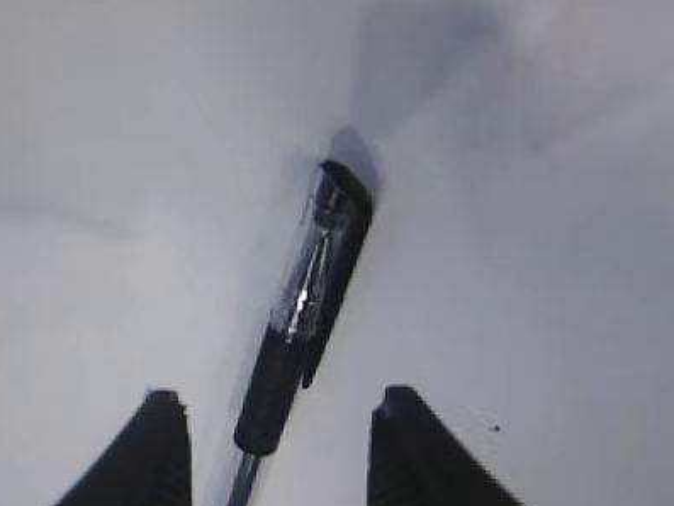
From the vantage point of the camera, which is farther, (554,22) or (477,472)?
(554,22)

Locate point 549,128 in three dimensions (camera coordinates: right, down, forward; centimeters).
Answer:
(3.9, -2.3, 15.8)

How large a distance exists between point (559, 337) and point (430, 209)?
0.127 feet

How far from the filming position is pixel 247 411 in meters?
0.18

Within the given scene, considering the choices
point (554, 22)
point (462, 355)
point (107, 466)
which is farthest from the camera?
point (462, 355)

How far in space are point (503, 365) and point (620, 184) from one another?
4.5 cm

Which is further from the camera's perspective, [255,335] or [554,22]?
[255,335]

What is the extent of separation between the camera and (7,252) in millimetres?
179

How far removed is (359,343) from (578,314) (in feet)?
0.15

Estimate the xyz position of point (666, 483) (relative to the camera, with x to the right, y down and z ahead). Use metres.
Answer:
(0.071, 0.050, 0.189)

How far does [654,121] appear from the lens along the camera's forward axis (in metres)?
0.16

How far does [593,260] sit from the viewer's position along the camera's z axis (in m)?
0.17

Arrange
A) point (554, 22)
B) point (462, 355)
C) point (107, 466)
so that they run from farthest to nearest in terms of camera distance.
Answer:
point (462, 355) > point (554, 22) > point (107, 466)

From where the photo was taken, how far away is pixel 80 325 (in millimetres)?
185

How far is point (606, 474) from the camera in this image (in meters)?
0.19

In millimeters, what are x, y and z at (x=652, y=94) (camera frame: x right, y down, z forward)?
(57, -29, 154)

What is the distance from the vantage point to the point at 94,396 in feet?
0.63

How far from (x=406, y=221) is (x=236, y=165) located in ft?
0.12

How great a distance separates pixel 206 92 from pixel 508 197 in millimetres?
62

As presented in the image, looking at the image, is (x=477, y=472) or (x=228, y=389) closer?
(x=477, y=472)

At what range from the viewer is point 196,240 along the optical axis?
0.570ft

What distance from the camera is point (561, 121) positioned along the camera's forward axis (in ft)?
0.52

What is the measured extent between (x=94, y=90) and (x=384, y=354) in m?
0.08
